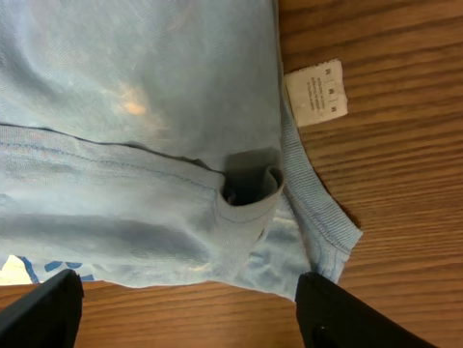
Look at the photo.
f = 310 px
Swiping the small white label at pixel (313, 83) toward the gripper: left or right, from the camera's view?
Left
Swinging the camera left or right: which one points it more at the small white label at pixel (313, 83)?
Right
